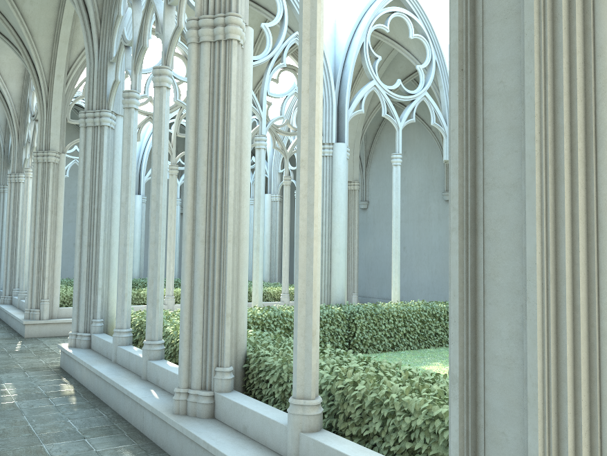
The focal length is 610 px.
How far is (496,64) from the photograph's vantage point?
2.73m

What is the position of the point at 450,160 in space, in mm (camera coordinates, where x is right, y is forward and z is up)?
(703, 2939, 321)

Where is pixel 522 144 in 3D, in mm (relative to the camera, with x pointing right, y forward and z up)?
(923, 2591, 350)

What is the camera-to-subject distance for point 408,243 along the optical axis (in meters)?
22.1

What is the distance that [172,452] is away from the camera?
5.52 m

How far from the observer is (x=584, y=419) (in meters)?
2.38

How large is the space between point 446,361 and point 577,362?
846 cm

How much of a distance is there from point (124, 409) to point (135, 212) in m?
17.0

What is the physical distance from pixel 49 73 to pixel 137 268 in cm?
1068

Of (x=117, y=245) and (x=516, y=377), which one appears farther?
(x=117, y=245)

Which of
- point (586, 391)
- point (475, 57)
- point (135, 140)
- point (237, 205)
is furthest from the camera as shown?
point (135, 140)

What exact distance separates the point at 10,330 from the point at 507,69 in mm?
14266

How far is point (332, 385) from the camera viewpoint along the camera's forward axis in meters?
4.71

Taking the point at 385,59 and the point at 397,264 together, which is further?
the point at 385,59

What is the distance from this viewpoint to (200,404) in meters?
5.51

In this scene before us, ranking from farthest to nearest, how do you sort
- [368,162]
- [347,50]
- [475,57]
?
[368,162] > [347,50] > [475,57]

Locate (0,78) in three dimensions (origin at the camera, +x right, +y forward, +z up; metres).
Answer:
(-8.36, 16.74, 4.12)

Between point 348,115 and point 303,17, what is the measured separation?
8019 mm

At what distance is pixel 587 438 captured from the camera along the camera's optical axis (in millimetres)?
2383

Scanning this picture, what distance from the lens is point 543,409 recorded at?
7.88 ft

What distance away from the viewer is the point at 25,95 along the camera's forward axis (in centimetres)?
1720

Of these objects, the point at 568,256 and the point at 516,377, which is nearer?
the point at 568,256

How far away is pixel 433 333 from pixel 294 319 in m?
8.25
